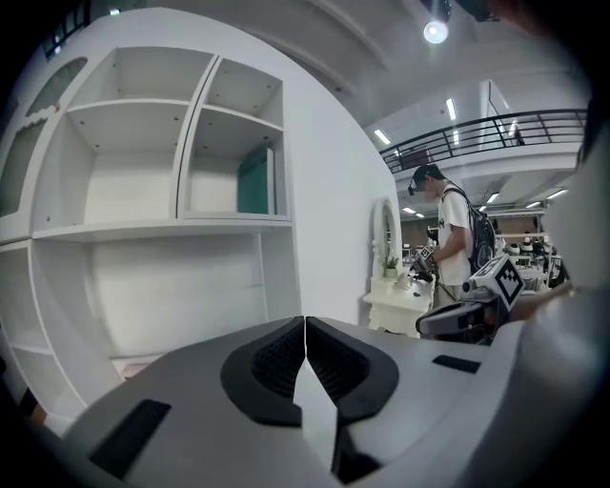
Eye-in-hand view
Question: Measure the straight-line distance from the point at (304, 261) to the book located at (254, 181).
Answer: 443 mm.

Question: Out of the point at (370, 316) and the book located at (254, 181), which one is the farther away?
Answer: The point at (370, 316).

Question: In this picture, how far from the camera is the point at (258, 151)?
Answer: 447 mm.

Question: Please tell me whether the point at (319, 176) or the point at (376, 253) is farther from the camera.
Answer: The point at (376, 253).

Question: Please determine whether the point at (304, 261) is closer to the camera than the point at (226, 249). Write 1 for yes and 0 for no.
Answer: 0

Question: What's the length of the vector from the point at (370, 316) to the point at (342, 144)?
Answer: 1410 mm.

